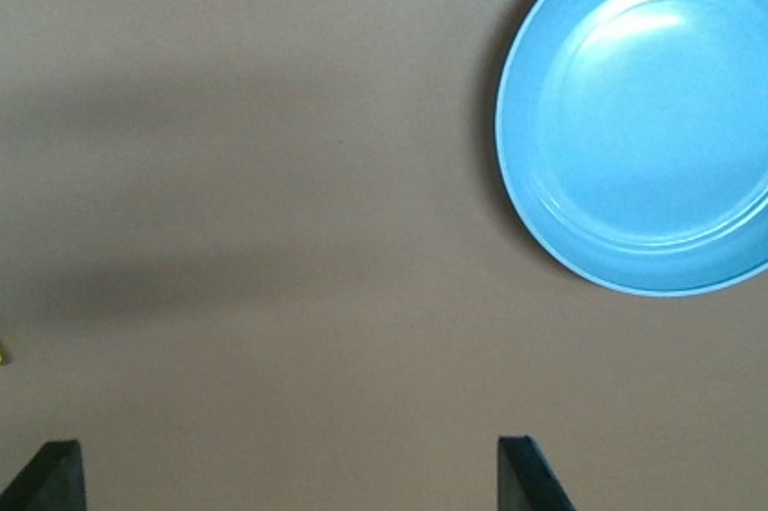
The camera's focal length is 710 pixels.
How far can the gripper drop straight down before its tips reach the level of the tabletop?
23.1 cm
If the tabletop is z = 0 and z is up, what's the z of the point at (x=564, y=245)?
1.9 cm
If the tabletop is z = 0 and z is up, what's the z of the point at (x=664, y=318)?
0.0 cm
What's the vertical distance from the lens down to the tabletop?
37.7 cm
